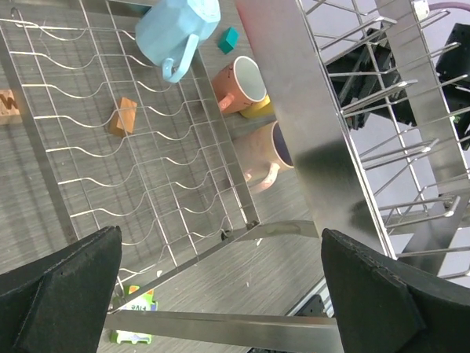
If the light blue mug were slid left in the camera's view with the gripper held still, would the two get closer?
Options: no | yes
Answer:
no
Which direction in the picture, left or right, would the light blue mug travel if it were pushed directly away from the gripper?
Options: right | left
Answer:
left
